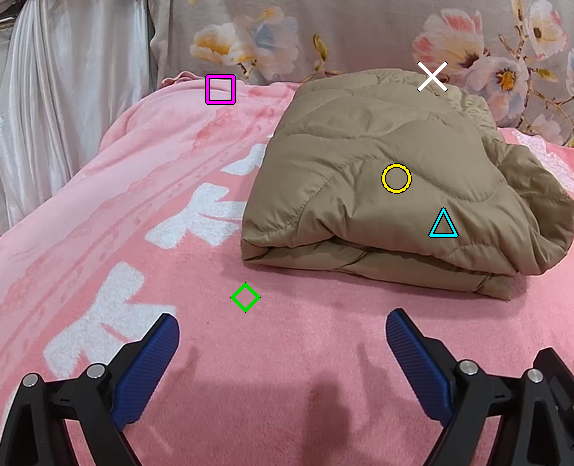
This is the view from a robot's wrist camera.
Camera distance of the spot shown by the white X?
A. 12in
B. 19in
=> B
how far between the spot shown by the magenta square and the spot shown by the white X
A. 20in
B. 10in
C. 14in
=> A
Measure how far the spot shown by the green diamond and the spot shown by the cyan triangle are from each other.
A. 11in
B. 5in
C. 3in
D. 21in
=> B
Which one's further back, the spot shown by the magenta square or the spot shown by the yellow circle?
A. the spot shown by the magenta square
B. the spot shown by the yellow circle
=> A
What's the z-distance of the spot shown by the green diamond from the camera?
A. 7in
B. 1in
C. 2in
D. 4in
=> A
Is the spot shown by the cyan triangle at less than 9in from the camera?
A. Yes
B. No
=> A
